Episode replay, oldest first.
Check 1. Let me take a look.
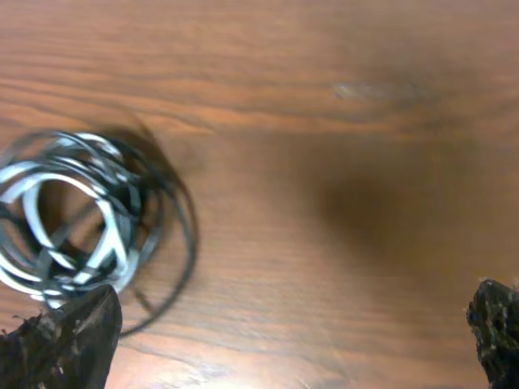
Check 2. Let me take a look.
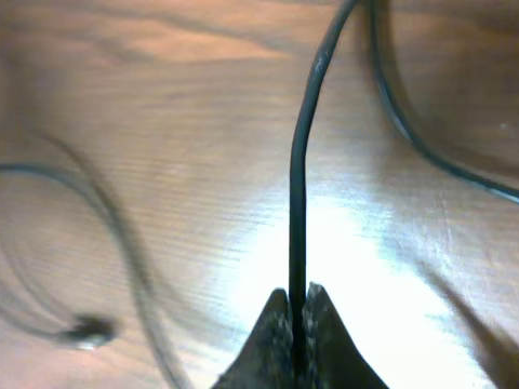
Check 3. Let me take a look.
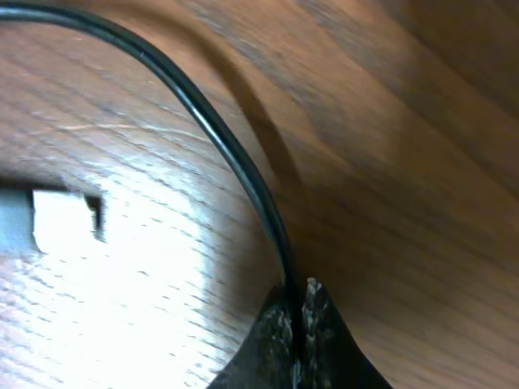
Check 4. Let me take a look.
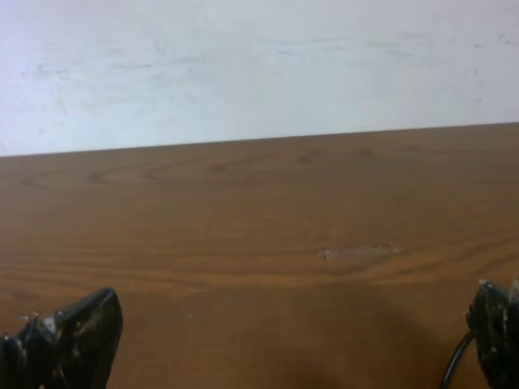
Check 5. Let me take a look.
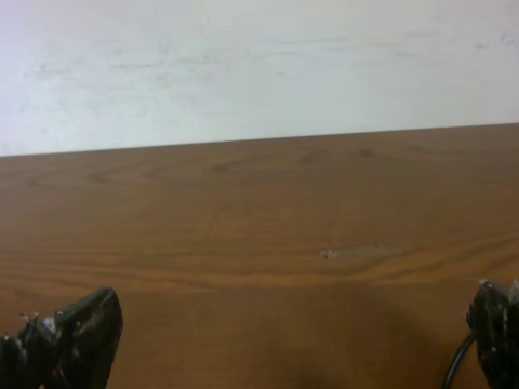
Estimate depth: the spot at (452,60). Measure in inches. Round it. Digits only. 21
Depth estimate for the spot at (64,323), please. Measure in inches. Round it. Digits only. 3
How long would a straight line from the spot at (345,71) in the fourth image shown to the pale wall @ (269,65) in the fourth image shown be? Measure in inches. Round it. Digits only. 5
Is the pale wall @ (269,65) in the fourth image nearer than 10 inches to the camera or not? no
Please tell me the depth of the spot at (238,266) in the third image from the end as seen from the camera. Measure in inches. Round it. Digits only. 4
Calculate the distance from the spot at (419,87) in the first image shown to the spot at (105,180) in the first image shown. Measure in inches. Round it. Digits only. 10
